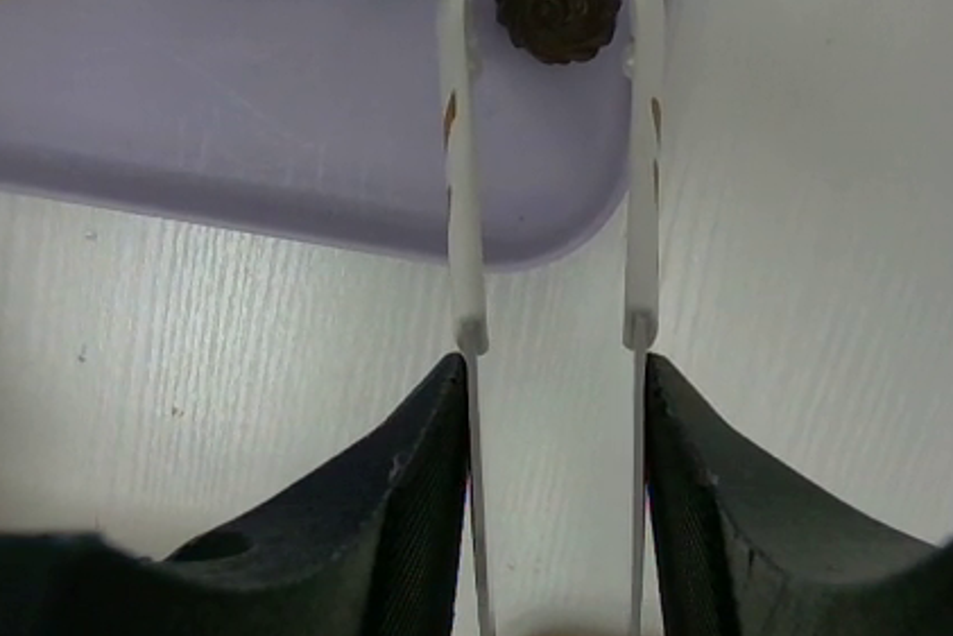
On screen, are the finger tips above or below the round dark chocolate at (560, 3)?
below

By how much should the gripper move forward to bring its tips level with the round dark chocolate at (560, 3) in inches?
3.8 inches

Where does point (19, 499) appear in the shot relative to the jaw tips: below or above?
below

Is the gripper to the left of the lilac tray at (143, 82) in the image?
no

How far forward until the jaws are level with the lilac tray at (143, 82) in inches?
3.7 inches

